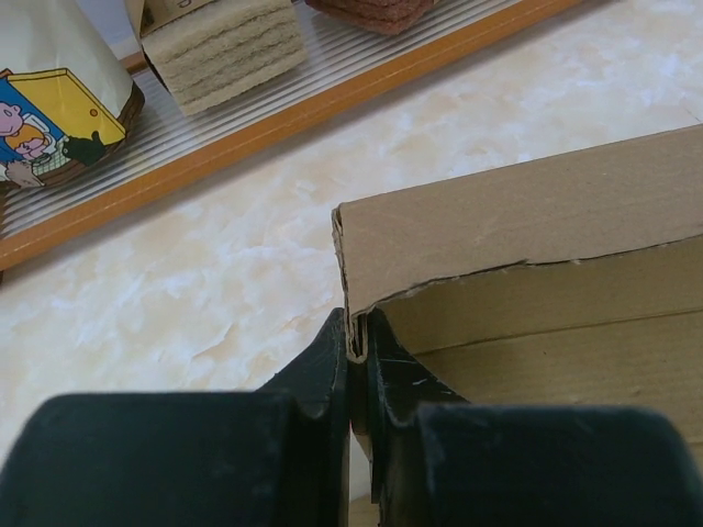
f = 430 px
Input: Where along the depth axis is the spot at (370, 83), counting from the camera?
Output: 27.0cm
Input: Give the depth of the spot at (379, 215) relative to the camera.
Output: 12.1cm
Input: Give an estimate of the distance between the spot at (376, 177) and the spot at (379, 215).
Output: 14.3cm
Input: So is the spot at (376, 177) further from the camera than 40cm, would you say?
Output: nope
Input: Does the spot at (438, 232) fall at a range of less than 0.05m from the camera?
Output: nope
